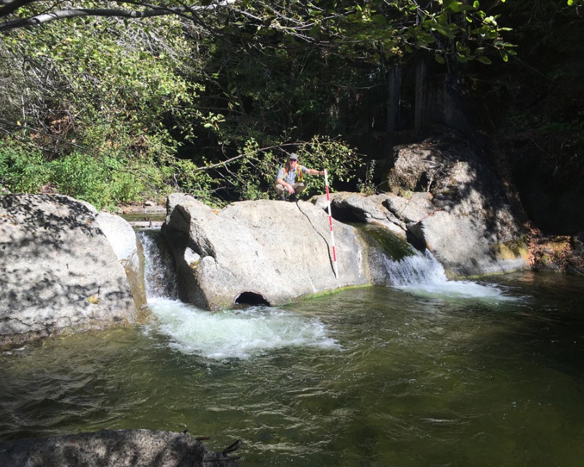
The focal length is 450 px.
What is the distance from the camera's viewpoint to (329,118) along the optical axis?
16.1 metres

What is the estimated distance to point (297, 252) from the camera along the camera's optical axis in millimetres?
8422

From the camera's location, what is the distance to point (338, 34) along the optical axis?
137 inches

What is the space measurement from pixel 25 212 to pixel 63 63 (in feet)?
7.26

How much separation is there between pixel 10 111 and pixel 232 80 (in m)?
6.82

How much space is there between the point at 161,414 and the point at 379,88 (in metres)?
13.8

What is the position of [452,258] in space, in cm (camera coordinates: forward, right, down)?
(985, 351, 55)

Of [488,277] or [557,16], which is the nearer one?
[488,277]

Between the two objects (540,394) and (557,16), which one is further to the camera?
(557,16)

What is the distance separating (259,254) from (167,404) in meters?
3.98

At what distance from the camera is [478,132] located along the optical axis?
12844mm

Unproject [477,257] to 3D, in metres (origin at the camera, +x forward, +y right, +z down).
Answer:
(10.10, 4.16, 0.53)

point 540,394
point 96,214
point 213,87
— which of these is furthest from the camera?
point 213,87

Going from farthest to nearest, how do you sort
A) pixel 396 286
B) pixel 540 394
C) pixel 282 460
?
pixel 396 286 > pixel 540 394 > pixel 282 460

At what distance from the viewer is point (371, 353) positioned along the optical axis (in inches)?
215

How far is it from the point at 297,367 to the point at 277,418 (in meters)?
1.11

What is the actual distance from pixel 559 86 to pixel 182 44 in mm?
10082

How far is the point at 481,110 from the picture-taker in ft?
43.9

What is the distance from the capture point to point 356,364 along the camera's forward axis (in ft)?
16.8

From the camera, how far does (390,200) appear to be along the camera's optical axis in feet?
35.6

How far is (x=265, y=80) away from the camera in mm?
14656

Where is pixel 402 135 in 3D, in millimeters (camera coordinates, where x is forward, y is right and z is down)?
(13969, 3428, -3030)

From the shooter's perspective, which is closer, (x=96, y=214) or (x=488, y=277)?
(x=96, y=214)
